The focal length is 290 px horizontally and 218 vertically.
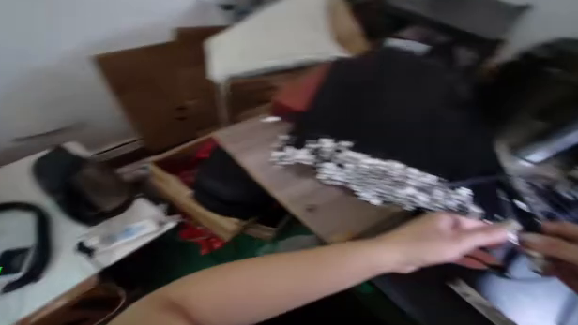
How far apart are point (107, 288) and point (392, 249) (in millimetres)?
814

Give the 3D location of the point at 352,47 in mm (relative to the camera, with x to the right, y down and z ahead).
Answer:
(159, -376, 768)

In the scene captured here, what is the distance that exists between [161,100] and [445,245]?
3.345 ft

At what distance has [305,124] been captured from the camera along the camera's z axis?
40.3 cm

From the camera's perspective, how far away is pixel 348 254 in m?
0.25

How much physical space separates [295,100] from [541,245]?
0.37 m

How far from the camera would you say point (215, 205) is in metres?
0.68

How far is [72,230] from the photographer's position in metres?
0.68

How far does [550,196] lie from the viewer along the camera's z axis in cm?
41.8

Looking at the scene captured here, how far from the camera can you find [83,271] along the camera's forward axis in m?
0.66

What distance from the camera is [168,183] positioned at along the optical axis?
72.4 cm

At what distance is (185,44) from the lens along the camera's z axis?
3.049 ft

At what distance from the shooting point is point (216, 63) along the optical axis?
2.394 ft

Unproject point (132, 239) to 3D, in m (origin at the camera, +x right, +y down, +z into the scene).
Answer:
(-0.385, 0.255, 0.707)

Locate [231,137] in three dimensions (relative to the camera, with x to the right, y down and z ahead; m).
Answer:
(-0.082, -0.045, 0.429)
